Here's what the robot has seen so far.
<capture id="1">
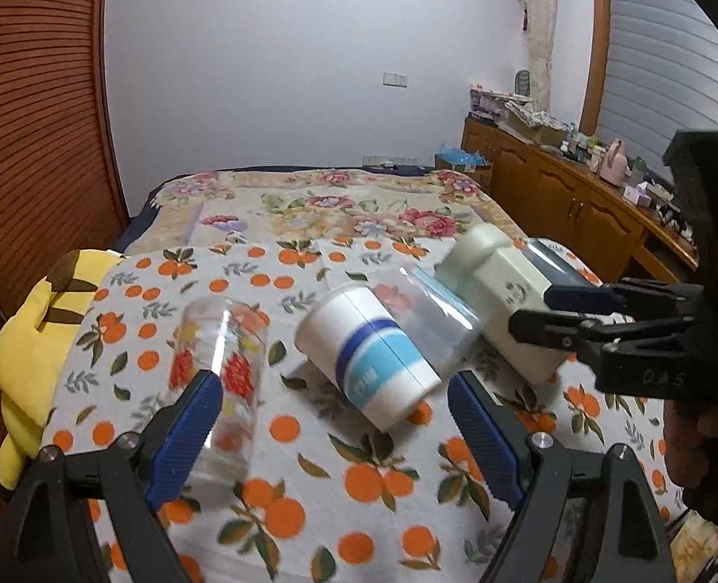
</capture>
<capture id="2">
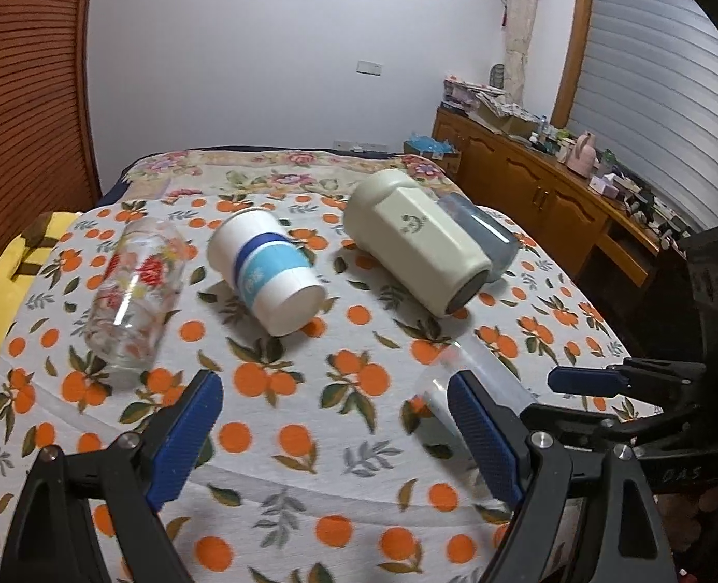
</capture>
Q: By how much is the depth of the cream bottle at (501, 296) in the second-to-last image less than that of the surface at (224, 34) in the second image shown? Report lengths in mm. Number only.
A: 1083
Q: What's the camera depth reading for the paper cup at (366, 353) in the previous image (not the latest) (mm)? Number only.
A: 187
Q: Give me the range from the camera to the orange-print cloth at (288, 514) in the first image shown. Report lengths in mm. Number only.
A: 151
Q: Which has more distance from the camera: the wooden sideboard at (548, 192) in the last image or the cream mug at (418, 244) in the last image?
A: wooden sideboard
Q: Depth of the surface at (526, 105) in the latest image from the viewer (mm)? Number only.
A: 1712
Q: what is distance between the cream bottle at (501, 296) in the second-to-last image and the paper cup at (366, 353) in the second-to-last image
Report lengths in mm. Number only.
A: 122
